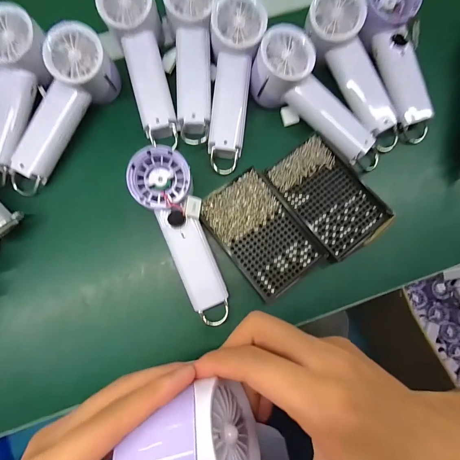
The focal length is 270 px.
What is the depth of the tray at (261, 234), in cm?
31.9
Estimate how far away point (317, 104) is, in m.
0.29
